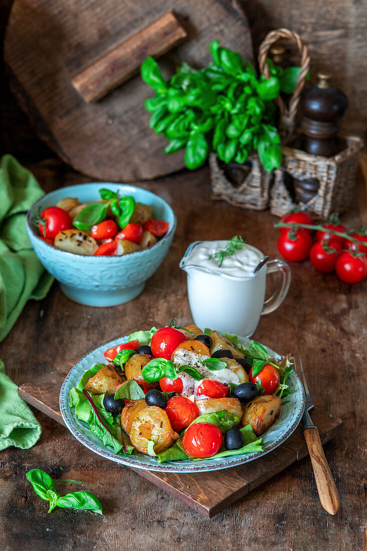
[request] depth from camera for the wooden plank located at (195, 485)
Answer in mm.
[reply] 715
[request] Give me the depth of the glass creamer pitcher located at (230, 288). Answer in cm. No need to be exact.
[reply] 87
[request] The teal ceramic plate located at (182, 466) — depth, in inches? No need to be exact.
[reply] 27
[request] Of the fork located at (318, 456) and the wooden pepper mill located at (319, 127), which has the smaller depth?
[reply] fork
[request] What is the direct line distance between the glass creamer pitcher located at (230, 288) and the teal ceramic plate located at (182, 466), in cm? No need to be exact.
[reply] 24
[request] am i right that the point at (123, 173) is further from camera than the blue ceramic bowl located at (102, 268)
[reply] Yes.
